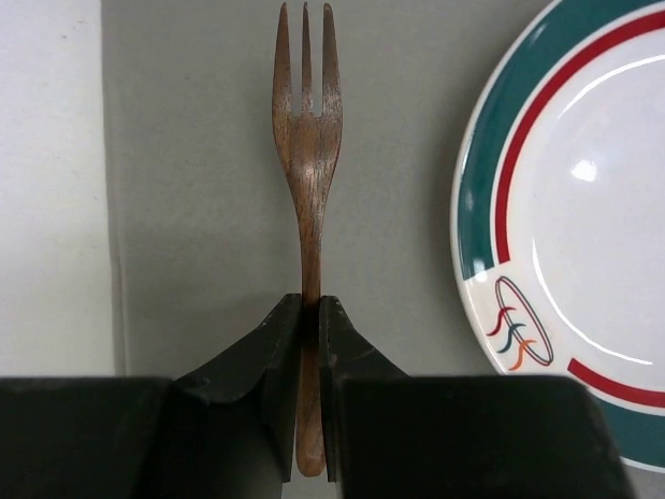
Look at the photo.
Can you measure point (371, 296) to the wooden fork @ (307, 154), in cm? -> 6.8cm
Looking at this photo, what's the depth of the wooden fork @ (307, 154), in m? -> 0.145m
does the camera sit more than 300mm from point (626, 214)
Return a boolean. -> false
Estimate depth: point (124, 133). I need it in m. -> 0.179m
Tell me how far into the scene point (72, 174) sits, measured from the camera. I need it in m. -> 0.181m
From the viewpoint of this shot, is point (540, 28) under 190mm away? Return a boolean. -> true
